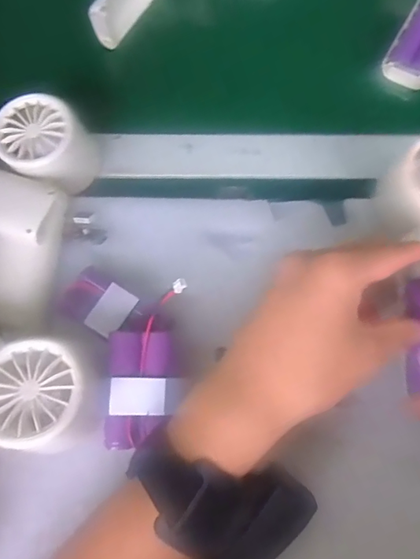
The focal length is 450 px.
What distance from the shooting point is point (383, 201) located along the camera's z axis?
0.32 m

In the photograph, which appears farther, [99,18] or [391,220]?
[99,18]

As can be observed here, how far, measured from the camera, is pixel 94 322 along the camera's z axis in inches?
11.07

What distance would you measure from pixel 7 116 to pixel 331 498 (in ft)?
1.05

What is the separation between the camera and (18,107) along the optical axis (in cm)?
30.7

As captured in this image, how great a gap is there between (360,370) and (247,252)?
12.3 centimetres

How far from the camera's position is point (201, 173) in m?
0.35

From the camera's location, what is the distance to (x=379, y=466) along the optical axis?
26.7cm

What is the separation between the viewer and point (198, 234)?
1.049 ft

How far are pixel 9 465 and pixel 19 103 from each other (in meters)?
0.23

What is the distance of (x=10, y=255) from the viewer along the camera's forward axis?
302mm

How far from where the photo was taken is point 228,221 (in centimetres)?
32.3

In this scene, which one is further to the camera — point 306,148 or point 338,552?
point 306,148

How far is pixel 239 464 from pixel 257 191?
206mm

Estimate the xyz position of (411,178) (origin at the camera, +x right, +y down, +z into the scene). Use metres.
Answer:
(0.124, -0.062, 0.263)

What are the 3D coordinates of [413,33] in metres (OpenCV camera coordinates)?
(0.176, -0.212, 0.363)

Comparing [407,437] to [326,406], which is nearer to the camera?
[326,406]

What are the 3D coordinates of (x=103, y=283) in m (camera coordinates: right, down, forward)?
(-0.068, 0.002, 0.295)

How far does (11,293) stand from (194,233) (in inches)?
4.93

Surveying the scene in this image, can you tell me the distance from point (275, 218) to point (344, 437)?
15.4 cm

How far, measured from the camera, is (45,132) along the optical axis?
303mm

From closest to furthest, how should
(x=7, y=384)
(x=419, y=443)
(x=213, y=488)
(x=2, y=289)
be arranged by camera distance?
(x=213, y=488) < (x=7, y=384) < (x=419, y=443) < (x=2, y=289)

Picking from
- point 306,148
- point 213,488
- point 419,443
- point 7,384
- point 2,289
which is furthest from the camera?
point 306,148
